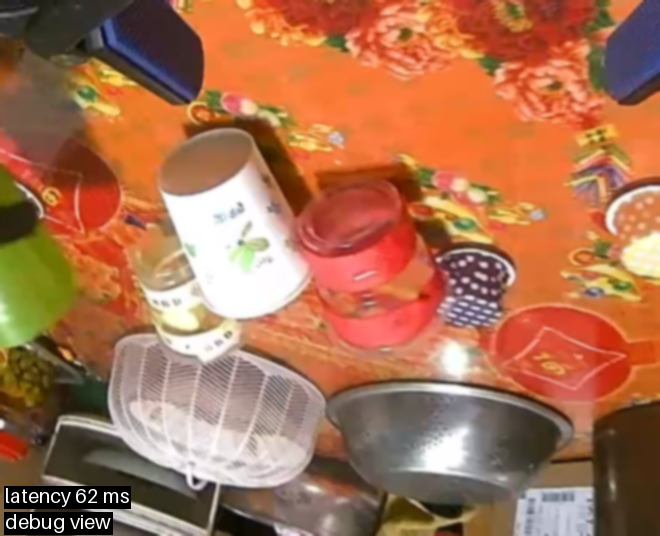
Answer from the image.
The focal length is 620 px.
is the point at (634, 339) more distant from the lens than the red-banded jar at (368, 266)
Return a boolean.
true

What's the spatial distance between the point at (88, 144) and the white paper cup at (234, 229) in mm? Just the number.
128

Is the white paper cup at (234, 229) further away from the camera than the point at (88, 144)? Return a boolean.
false

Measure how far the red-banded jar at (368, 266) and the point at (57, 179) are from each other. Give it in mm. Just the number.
229

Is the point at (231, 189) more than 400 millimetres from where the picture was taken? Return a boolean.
false

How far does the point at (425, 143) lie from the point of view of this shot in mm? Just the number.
289

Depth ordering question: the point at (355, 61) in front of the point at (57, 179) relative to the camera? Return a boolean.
true

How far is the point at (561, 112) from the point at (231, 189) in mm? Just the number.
151

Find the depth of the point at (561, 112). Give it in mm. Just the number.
253

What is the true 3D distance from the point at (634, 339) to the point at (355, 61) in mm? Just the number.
289

